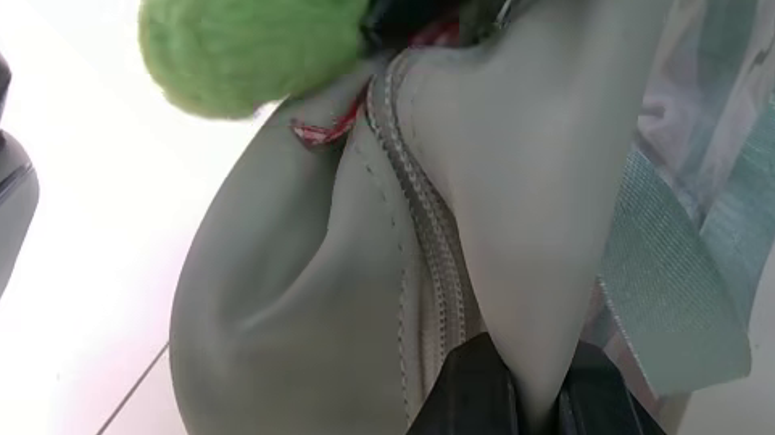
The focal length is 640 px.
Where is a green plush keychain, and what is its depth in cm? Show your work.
Location: (253, 12)
Edge pixels: (139, 19), (360, 19)
Size in the image = 360 - 139 = 221 px
Actual size ≈ 3.4 cm
Distance = focal length * actual size / size in the image = 640 * 3.4 / 221 = 9.8 cm
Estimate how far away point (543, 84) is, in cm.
8.3
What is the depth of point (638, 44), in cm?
8.4
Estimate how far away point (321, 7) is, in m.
0.10
